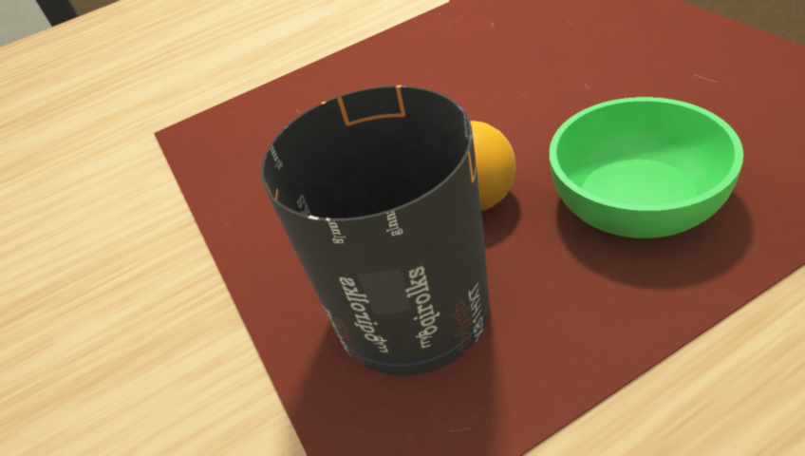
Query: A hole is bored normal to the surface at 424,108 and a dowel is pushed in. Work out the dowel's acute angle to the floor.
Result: 1°
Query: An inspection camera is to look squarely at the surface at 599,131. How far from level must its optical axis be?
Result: 16°
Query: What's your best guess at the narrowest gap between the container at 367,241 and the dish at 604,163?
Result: 6 centimeters
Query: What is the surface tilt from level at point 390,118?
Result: 89°
